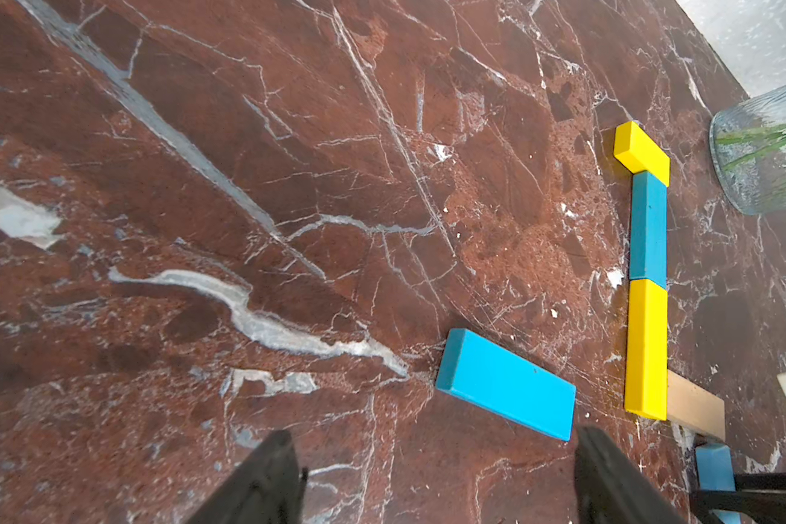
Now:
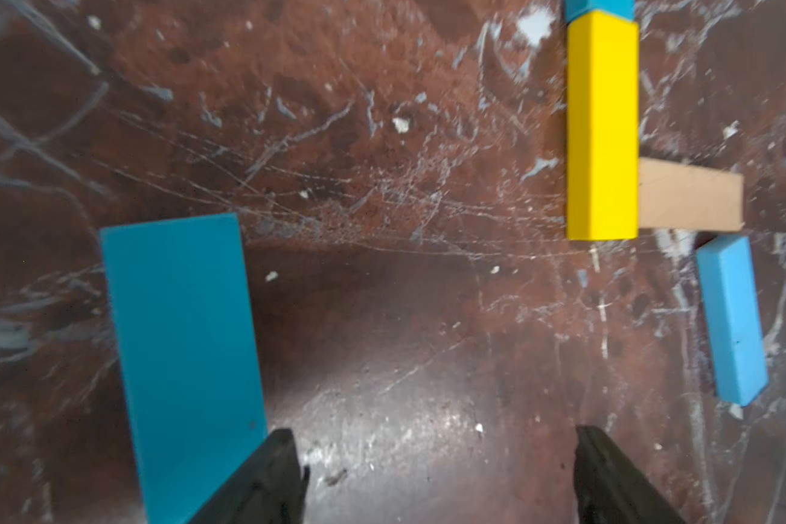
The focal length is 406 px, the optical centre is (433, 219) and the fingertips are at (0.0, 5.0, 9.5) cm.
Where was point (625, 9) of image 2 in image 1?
[661, 281]
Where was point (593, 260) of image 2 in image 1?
[636, 430]
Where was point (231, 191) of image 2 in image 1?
[486, 325]
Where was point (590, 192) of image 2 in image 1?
[642, 381]
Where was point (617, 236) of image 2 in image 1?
[655, 416]
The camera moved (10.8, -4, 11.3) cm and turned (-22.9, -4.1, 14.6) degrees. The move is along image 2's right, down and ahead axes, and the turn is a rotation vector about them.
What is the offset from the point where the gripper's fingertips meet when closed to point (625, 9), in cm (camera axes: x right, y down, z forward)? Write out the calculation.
Same point in image 1: (661, 281)
Lens distortion: small
With the camera's turn undone = (661, 281) rotated by (22.9, 4.1, -14.6) degrees = (701, 46)
Parallax in x = 701 - 625 = 76 px
Pixels from centre = 701 - 433 = 268 px
Depth = (focal length * move right - pixels from centre * move ahead) / parallax = (406 * 10.8 - 268 * 11.3) / 76 = (4384.8 - 3028.4) / 76 = 1356.4 / 76 = 17.8 cm
Right of the camera: about 8.4 cm
Down from the camera: about -8.6 cm
Offset = (right, down, depth) - fingertips = (8.4, -8.6, 17.8) - (0.0, 5.0, 9.5) = (8.4, -13.6, 8.3) cm
Between the fingers? no
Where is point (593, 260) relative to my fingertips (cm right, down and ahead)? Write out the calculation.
Same point in image 1: (636, 430)
Lens distortion: small
With the camera's turn undone = (636, 430) rotated by (22.9, 4.1, -14.6) degrees = (678, 201)
Parallax in x = 678 - 593 = 85 px
Pixels from centre = 678 - 433 = 245 px
Depth = (focal length * move right - pixels from centre * move ahead) / parallax = (406 * 10.8 - 245 * 11.3) / 85 = (4384.8 - 2768.5) / 85 = 1616.3 / 85 = 19.0 cm
Right of the camera = (x - centre x) * depth / focal length = (593 - 433) * 19.0 / 406 = 7.5 cm
Down from the camera = (y - centre y) * depth / focal length = (260 - 219) * 19.0 / 406 = 1.9 cm
Offset = (right, down, depth) - fingertips = (7.5, 1.9, 19.0) - (0.0, 5.0, 9.5) = (7.5, -3.1, 9.5) cm
Between the fingers? no
